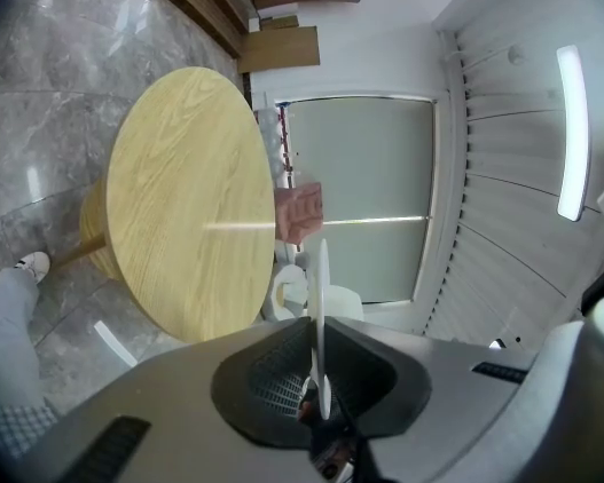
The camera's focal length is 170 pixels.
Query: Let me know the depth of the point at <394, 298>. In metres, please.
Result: about 2.71 m
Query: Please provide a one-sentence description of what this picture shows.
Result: A sideways wide-angle view from a gripper shows a room with a rounded wooden table, a grey tiled floor, a large covered window, and part of a person at the edge.
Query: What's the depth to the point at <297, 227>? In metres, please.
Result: about 2.01 m
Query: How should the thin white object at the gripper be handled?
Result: It should be held gently but securely, so that it neither bends nor slips.
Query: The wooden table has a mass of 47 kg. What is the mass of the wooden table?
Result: The wooden table has a mass of 47 kg.
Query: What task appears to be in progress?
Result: Holding a thin white object
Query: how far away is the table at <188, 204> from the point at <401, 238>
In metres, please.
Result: about 2.62 m
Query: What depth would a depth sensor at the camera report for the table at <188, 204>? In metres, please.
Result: about 0.22 m
